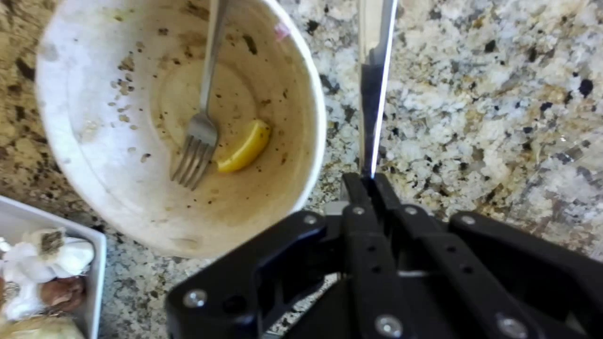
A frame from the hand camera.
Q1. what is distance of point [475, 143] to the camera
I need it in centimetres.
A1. 26.5 centimetres.

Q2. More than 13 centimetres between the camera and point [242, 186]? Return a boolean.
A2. True

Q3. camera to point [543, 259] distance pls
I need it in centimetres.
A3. 10.0 centimetres.

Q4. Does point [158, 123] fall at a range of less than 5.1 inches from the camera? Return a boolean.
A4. False

